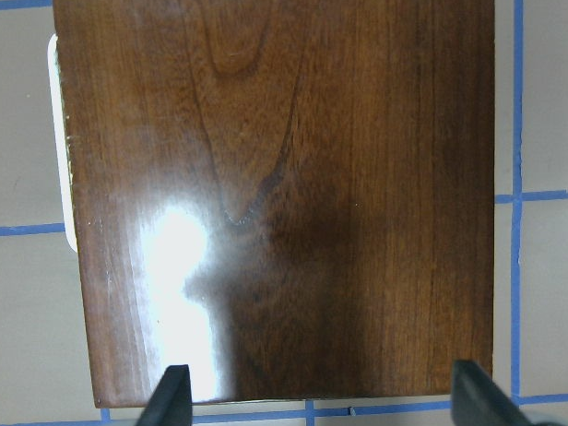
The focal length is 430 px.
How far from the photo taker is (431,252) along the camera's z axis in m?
0.267

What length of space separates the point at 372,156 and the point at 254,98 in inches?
3.17

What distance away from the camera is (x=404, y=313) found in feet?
0.892

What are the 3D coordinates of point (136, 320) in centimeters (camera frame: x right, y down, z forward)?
(-9.5, 6.9, 27.3)

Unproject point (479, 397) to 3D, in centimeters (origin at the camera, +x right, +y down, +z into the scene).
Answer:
(5.7, 5.4, 12.4)

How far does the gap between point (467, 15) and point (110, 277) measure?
0.270 meters

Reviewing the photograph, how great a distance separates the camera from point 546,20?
45.6cm

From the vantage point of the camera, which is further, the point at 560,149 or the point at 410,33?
the point at 560,149

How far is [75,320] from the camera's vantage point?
1.618 ft

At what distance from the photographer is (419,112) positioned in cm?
25.9

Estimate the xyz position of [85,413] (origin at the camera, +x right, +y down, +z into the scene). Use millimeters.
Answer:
(-236, 239, 504)

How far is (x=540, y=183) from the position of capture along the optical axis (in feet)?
1.557

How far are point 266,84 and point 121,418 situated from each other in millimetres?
446

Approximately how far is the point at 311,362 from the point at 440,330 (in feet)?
0.280

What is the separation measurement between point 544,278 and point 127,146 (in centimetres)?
46.7

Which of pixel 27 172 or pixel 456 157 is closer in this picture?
pixel 456 157

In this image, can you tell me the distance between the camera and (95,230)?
26.6 cm

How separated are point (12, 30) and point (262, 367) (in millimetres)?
448

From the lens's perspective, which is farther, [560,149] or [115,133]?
[560,149]

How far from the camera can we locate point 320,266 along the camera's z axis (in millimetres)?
270

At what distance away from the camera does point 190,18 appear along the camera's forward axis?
25.5 cm
